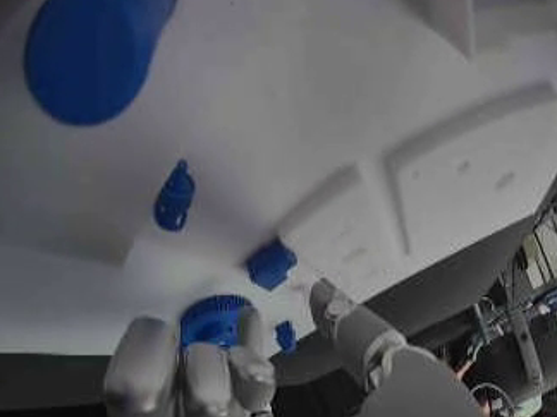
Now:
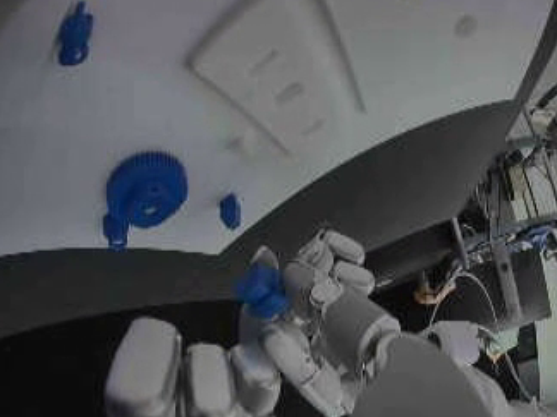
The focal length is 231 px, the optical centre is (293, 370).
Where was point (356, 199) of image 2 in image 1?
[392, 310]
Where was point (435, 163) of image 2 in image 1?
[464, 273]
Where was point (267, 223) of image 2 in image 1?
[312, 337]
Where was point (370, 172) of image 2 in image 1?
[407, 290]
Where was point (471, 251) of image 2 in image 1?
[491, 324]
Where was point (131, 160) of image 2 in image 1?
[207, 301]
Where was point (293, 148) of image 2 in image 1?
[347, 288]
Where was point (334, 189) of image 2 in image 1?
[374, 307]
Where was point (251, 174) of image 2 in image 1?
[308, 306]
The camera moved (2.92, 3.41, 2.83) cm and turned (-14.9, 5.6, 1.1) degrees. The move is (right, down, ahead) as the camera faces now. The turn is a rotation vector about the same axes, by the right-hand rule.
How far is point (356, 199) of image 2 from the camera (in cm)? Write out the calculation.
Same point in image 1: (392, 310)
Lens distortion: too large to triangulate
Estimated depth ≈ 29.4 cm
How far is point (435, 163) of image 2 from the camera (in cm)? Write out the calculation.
Same point in image 1: (464, 273)
Lens distortion: too large to triangulate
Estimated depth ≈ 22.4 cm
